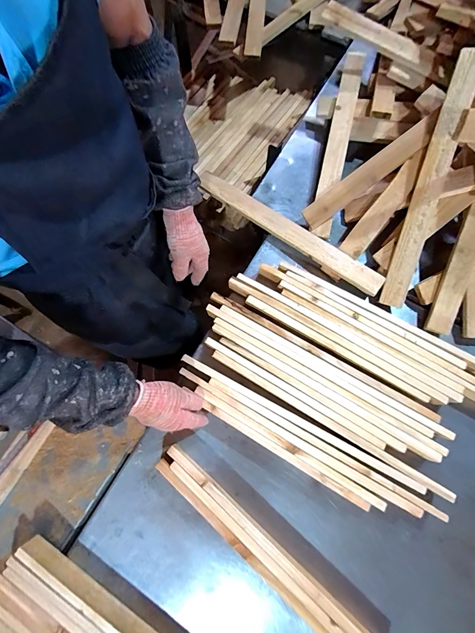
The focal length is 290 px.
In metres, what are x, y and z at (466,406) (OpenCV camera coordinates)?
(0.469, 0.184, 0.603)

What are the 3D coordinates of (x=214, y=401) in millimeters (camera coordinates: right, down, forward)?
(-43, 160, 554)

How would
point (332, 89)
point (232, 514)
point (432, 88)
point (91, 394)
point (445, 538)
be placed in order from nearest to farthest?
point (91, 394) < point (232, 514) < point (445, 538) < point (432, 88) < point (332, 89)

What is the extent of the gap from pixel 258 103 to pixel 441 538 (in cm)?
120.8

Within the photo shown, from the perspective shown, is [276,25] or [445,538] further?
[276,25]

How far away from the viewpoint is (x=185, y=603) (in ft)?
1.66

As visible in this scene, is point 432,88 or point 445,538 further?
point 432,88

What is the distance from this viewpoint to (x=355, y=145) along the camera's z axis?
76.4cm

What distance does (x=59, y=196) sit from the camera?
264 mm

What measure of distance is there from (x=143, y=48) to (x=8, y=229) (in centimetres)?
29.7

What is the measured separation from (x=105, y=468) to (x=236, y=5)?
1322mm

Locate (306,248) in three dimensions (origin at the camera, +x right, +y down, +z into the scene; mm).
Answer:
(153, -151, 657)

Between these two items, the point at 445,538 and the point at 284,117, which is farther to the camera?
the point at 284,117

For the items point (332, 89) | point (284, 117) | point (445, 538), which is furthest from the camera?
point (284, 117)

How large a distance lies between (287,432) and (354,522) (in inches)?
8.31

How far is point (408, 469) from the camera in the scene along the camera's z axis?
1.724 ft

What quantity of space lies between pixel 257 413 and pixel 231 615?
0.34m

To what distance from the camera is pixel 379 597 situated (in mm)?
518

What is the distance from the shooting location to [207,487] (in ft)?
1.69

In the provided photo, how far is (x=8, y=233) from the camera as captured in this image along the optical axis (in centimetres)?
22.4

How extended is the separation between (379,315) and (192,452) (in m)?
0.46

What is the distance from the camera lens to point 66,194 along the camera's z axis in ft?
0.89

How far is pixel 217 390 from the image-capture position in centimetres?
56.0
